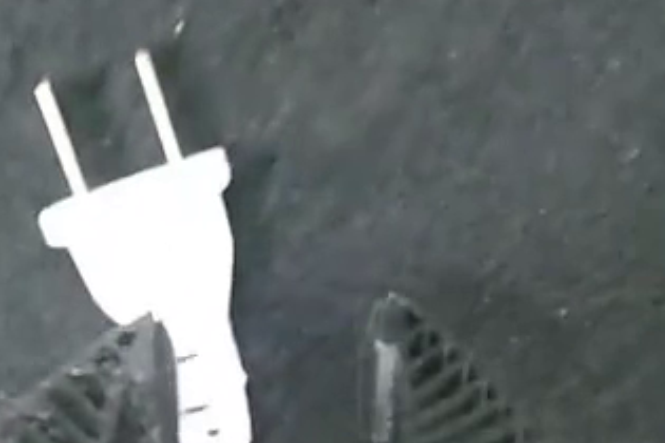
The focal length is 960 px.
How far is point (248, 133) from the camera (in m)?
0.127
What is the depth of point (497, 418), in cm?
10.3
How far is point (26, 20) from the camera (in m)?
0.123
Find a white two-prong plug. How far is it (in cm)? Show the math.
Location: (146, 235)
Edges: (76, 264), (234, 251)
Size in the image = √((234 − 76)² + (264 − 251)²) = 159 px
Physical size ≈ 2.1 cm
Depth = focal length × physical size ÷ size in the image = 960 × 2.1 ÷ 159 = 12.7 cm
